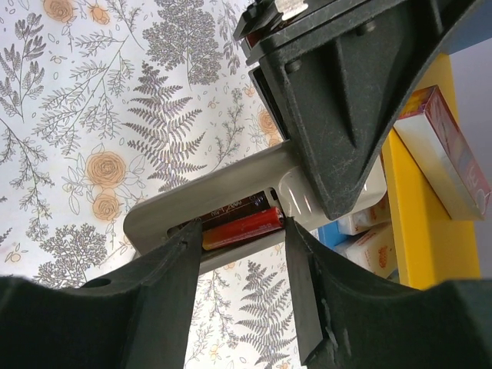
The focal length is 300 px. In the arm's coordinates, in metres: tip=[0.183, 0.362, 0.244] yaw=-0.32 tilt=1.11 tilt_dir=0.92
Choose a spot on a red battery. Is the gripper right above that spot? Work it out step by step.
Red battery: at (242, 227)
Spot straight below the gripper: (243, 226)
Offset right in the picture ≈ -0.003 m
Offset up in the picture ≈ 0.000 m
Picture right, in the arm's axes = (cos(yaw), sin(yaw)) = (cos(-0.32), sin(-0.32)) = (0.949, -0.315)
Picture up, in the arm's axes = (-sin(yaw), cos(yaw)) = (0.315, 0.949)
Move = offset right × picture right + offset up × picture up = -0.003 × (0.949, -0.315) + 0.000 × (0.315, 0.949) = (-0.003, 0.001) m
Target = tip + move = (0.183, 0.362) + (-0.003, 0.001) = (0.180, 0.363) m
Distance to move = √((-0.003)² + 0.001²) = 0.003 m
Lined up (within 0.02 m)? 0.003 < 0.02, so yes
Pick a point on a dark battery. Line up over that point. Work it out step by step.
Dark battery: at (234, 210)
Spot straight below the gripper: (243, 226)
Offset right in the picture ≈ -0.004 m
Offset up in the picture ≈ 0.008 m
Picture right, in the arm's axes = (cos(yaw), sin(yaw)) = (cos(-0.32), sin(-0.32)) = (0.949, -0.315)
Picture up, in the arm's axes = (-sin(yaw), cos(yaw)) = (0.315, 0.949)
Move = offset right × picture right + offset up × picture up = -0.004 × (0.949, -0.315) + 0.008 × (0.315, 0.949) = (-0.001, 0.009) m
Target = tip + move = (0.183, 0.362) + (-0.001, 0.009) = (0.182, 0.371) m
Distance to move = √((-0.001)² + 0.009²) = 0.009 m
Already lined up (within 0.02 m)? 0.009 < 0.02, so yes
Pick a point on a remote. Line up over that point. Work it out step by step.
Remote: at (196, 198)
Spot straight below the gripper: (243, 226)
Offset right in the picture ≈ -0.023 m
Offset up in the picture ≈ 0.013 m
Picture right, in the arm's axes = (cos(yaw), sin(yaw)) = (cos(-0.32), sin(-0.32)) = (0.949, -0.315)
Picture up, in the arm's axes = (-sin(yaw), cos(yaw)) = (0.315, 0.949)
Move = offset right × picture right + offset up × picture up = -0.023 × (0.949, -0.315) + 0.013 × (0.315, 0.949) = (-0.018, 0.020) m
Target = tip + move = (0.183, 0.362) + (-0.018, 0.020) = (0.165, 0.382) m
Distance to move = √((-0.018)² + 0.020²) = 0.027 m
Already lined up (within 0.02 m)? 0.027 ≥ 0.02, so no
